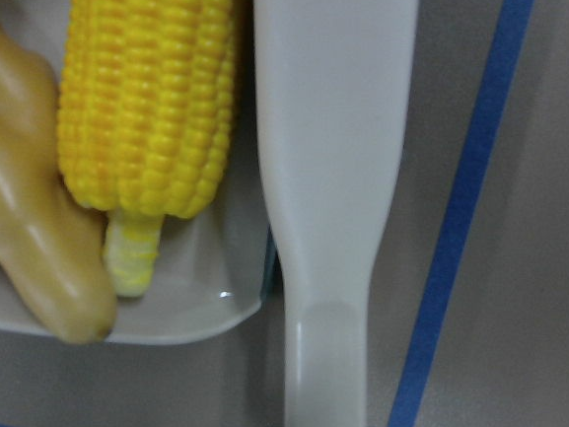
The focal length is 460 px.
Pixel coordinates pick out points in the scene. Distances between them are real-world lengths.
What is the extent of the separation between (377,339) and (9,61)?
0.506ft

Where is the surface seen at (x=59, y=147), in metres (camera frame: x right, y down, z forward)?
(-0.063, -0.019, 0.127)

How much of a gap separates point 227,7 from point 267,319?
0.369 feet

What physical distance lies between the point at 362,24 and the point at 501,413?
160mm

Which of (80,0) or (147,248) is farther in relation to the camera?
(147,248)

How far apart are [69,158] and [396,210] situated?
0.357 feet

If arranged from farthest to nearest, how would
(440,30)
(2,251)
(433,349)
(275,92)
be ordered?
1. (433,349)
2. (440,30)
3. (2,251)
4. (275,92)

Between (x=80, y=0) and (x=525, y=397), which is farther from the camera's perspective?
(x=525, y=397)

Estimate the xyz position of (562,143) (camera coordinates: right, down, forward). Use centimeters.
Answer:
(9.7, -2.4, 15.8)

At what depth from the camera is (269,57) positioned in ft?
0.331

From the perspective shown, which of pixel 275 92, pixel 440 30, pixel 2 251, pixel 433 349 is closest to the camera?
pixel 275 92

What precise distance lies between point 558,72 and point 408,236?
75 mm

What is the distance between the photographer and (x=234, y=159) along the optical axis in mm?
157

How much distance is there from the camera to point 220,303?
16.9 centimetres

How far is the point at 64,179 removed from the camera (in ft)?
0.420

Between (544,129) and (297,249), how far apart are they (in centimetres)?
10.7

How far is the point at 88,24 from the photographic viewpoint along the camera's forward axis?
0.115 m

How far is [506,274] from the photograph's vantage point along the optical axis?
169mm

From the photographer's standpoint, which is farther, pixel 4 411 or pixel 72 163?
pixel 4 411

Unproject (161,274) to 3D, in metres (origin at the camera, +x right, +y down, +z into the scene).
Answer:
(-0.045, 0.022, 0.166)

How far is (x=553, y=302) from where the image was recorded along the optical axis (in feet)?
0.558

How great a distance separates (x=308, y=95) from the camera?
102 millimetres

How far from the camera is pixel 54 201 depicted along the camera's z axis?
0.129m
